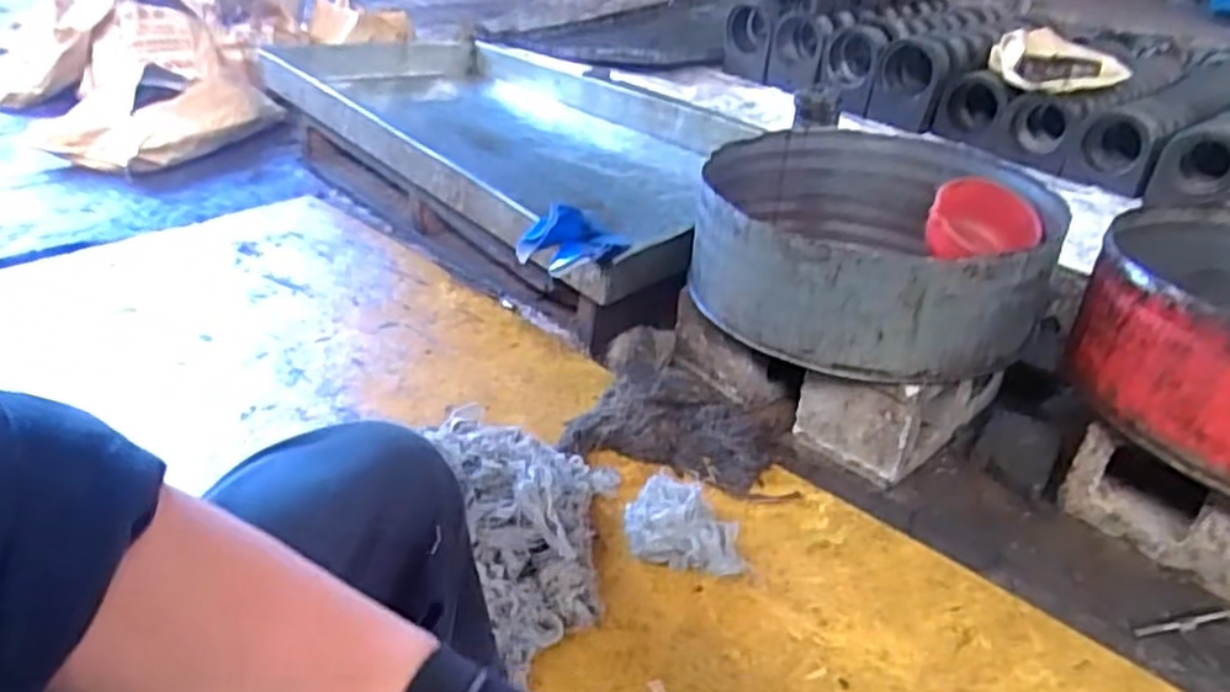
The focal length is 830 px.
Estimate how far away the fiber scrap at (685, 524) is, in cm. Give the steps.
Opposite edges: (622, 523), (737, 524)
True size ~ 15.5 cm
Size in pixels = sqrt((737 - 622)**2 + (524 - 523)**2) = 115 px
Depth = focal length * true size / size in pixels = 830 * 15.5 / 115 = 111.9 cm
